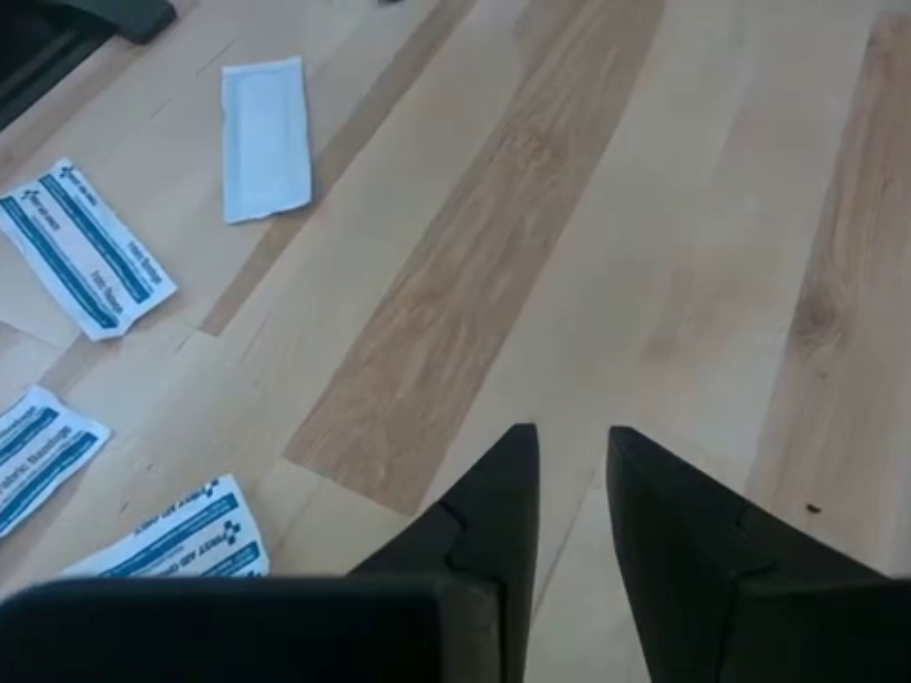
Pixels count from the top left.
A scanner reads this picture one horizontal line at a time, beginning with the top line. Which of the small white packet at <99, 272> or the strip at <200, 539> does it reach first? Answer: The small white packet.
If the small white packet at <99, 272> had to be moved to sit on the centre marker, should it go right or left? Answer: Right.
